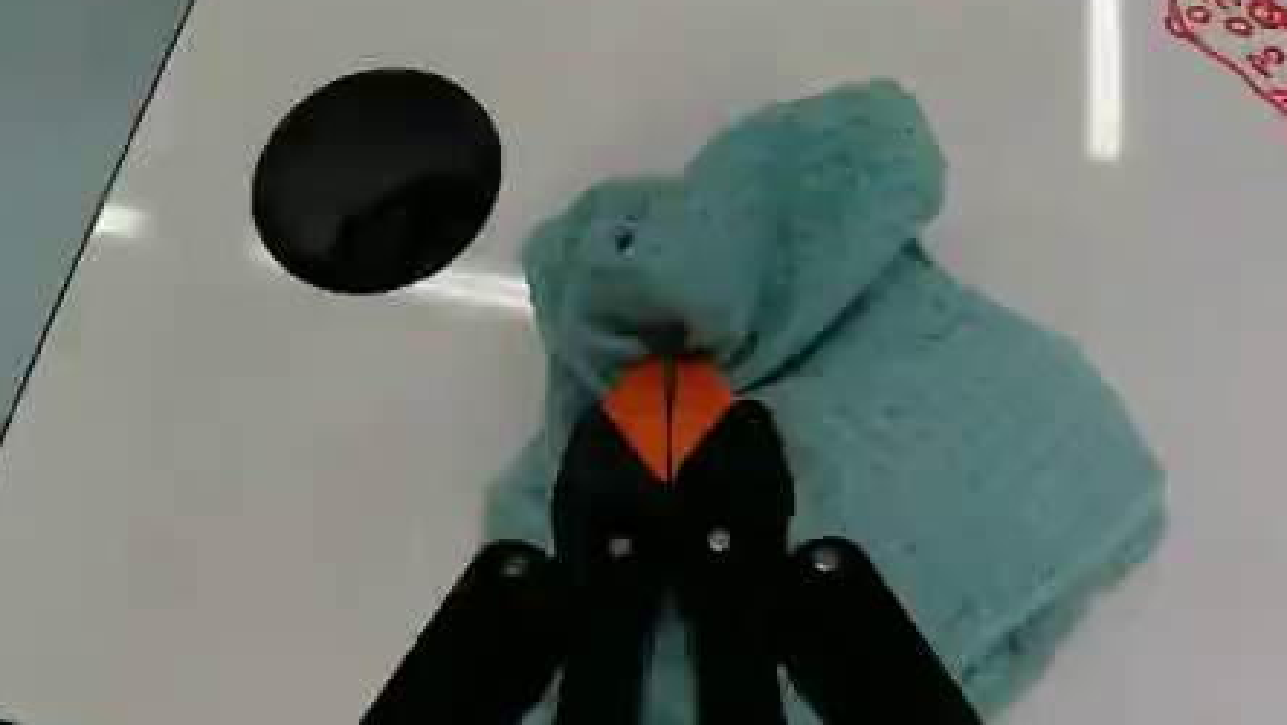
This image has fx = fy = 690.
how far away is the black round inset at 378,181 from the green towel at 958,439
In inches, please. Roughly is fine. 8 inches.
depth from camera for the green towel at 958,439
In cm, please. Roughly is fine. 19 centimeters.
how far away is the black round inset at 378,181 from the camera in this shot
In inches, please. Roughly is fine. 10 inches.
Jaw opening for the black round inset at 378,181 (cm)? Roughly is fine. 9 centimeters.
